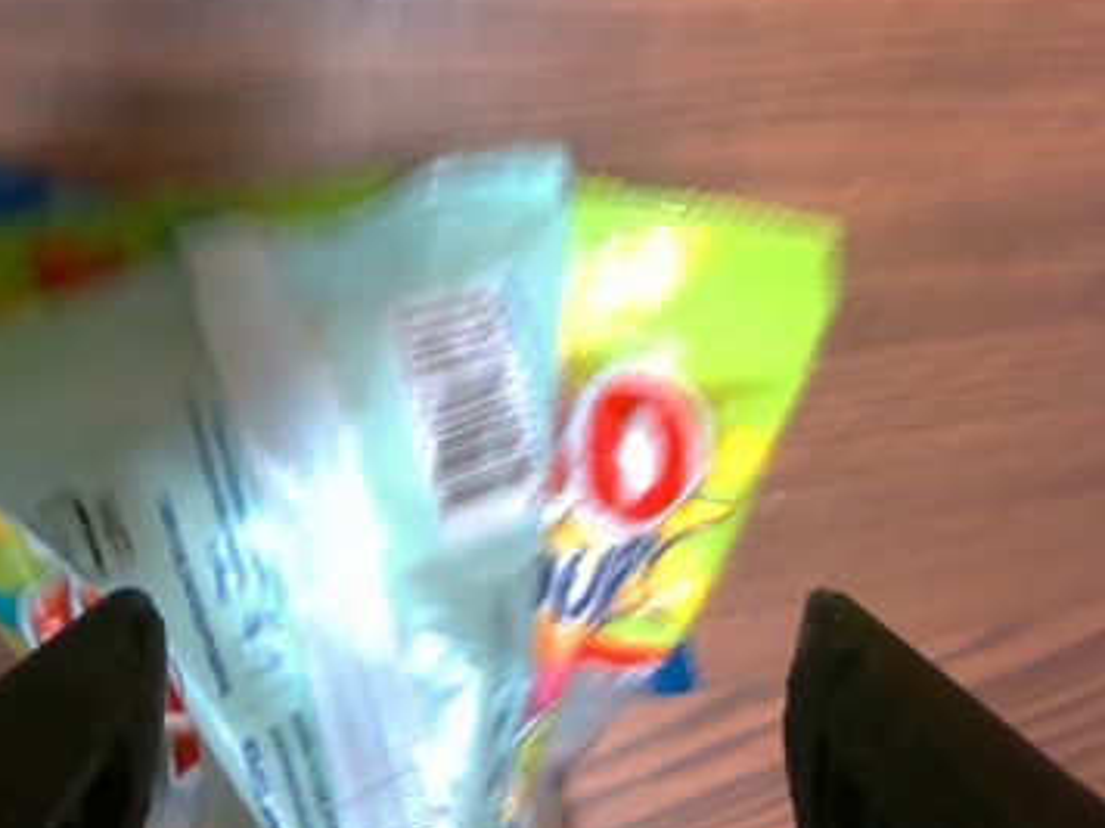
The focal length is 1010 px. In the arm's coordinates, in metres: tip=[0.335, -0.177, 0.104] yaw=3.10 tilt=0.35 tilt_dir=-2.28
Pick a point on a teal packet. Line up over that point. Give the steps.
Teal packet: at (252, 423)
Going straight down, the gripper lands at: (413, 546)
Offset right in the image ≈ -0.019 m
Offset up in the image ≈ 0.015 m
Image right, in the arm's axes = (cos(yaw), sin(yaw)) = (cos(3.10), sin(3.10)) = (-0.999, 0.042)
Image up, in the arm's axes = (-sin(yaw), cos(yaw)) = (-0.042, -0.999)
Move = offset right * image right + offset up * image up = -0.019 * (-0.999, 0.042) + 0.015 * (-0.042, -0.999) = (0.018, -0.016) m
Target = tip + move = (0.335, -0.177) + (0.018, -0.016) = (0.353, -0.193) m
Length of the move = sqrt(0.018^2 + (-0.016)^2) = 0.024 m
Lined up before moving (within 0.02 m)? 0.024 >= 0.02, so no
